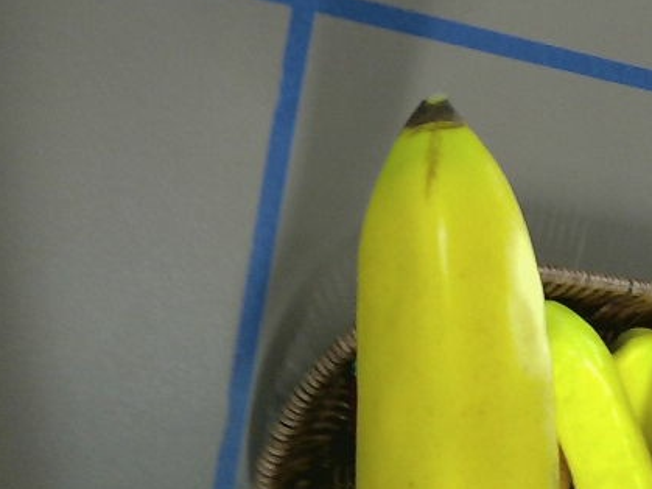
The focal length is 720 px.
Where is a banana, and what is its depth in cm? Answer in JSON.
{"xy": [458, 457], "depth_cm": 12.6}
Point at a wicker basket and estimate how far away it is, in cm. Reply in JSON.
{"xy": [305, 467], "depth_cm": 32.7}
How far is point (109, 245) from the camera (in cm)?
30.7
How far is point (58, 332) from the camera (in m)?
0.309
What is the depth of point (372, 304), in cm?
14.5
